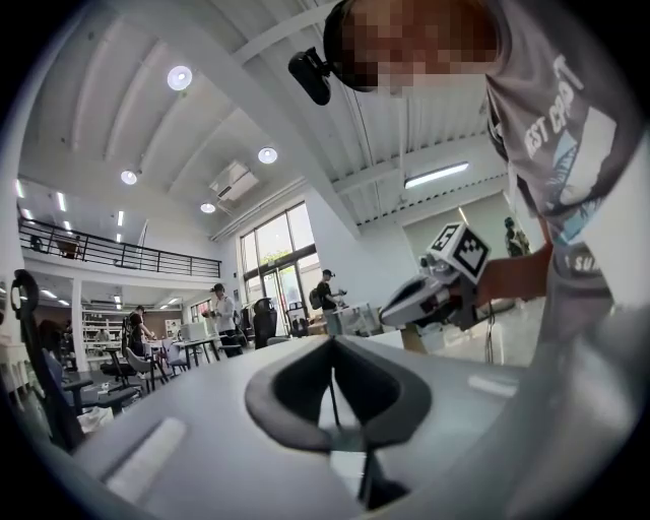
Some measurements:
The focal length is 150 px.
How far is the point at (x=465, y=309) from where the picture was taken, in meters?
0.189 meters
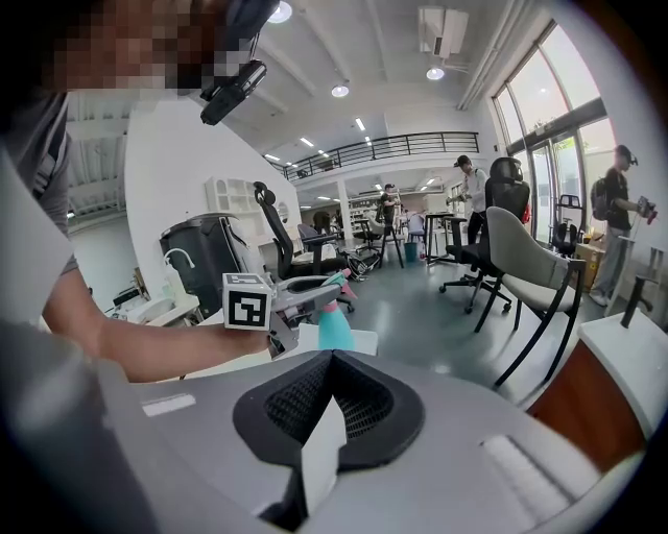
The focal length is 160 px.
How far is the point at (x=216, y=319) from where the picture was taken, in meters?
0.615 meters
